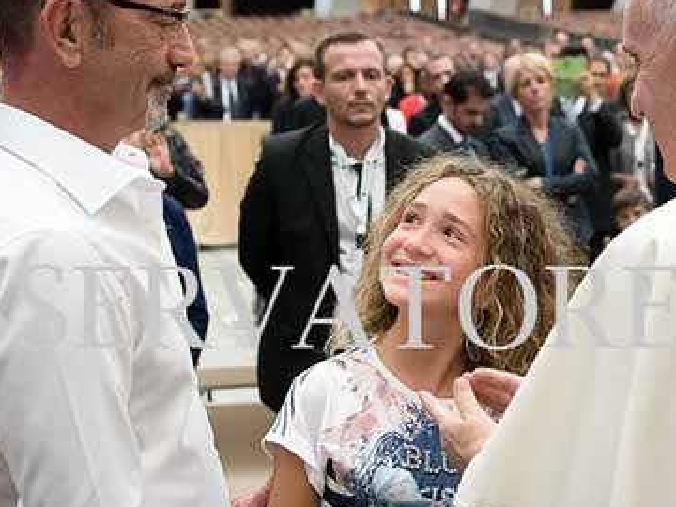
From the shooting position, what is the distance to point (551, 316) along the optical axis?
2.41m

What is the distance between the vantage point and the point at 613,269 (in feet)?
5.02

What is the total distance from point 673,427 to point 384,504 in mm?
778

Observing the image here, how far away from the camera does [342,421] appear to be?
224 cm

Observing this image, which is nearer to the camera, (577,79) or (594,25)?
(577,79)

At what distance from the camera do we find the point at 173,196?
5.62 metres

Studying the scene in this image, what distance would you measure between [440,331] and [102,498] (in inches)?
33.1

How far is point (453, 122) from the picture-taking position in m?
6.98

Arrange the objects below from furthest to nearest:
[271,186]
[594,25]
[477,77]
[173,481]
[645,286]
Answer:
[594,25]
[477,77]
[271,186]
[173,481]
[645,286]

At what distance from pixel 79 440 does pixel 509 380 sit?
0.60m

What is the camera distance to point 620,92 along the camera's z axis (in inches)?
334

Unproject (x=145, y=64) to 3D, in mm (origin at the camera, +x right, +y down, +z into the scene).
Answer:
(-259, -255, 1866)

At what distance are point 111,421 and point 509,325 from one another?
0.92m

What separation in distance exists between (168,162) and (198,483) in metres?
3.61

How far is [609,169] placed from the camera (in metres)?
7.87

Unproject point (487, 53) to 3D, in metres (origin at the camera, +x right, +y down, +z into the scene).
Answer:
(2.06, -2.76, 18.65)

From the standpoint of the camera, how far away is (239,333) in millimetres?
8346

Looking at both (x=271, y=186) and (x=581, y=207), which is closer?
(x=271, y=186)

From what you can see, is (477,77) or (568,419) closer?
(568,419)

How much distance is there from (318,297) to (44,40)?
107 inches

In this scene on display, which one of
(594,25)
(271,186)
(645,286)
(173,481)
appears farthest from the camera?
(594,25)

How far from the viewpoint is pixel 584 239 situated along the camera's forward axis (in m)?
6.85

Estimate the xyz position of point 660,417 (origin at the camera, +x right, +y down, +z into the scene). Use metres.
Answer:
(0.37, 0.19, 1.51)
